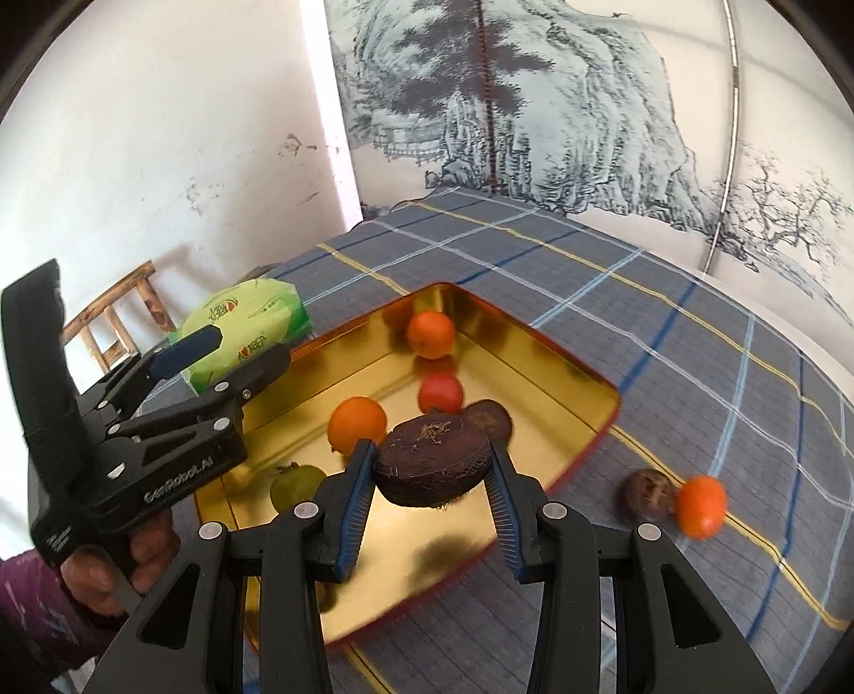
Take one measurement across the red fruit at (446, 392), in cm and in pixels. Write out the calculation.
Actual span ≈ 3.0 cm
Edges: (418, 393), (463, 392)
Apparent span = √((463 − 418)² + (393 − 392)²) = 45 px
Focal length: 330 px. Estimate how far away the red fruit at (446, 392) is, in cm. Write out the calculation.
Distance from the camera = focal length × actual span / apparent span = 330 × 3.0 / 45 = 22.0 cm
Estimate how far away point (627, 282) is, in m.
0.346
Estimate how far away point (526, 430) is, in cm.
21.7
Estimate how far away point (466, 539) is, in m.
0.169
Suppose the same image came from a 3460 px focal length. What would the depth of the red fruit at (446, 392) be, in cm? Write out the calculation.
Distance from the camera = focal length × actual span / apparent span = 3460 × 3.0 / 45 = 230.7 cm
